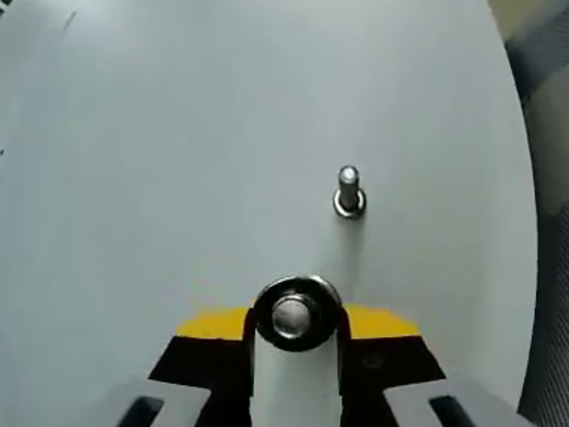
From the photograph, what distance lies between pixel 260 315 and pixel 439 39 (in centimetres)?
24.4

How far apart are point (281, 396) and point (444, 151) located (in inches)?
7.63

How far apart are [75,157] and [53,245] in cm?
9.1

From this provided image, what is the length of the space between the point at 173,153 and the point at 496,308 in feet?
0.847

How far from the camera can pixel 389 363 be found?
0.073 metres

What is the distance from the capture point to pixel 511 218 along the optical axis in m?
0.172

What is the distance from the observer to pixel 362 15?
230mm

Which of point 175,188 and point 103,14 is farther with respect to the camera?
point 103,14

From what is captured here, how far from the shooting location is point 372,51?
0.220 m

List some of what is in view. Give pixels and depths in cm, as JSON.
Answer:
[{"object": "white counter", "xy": [168, 135], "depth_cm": 24.2}, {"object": "washer", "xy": [294, 315], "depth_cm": 12.9}, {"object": "threaded stud", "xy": [347, 191], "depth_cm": 15.2}]

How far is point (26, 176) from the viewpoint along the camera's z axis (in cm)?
28.1

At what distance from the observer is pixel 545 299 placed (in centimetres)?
16.6

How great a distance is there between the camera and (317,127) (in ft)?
0.705

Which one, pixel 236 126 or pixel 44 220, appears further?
pixel 44 220

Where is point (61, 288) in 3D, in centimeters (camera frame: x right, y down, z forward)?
(-20.4, 7.7, 23.4)

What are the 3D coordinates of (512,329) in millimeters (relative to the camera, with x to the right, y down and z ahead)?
(146, 82, 157)

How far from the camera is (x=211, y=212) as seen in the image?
0.715 ft

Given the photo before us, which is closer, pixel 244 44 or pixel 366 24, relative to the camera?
pixel 366 24
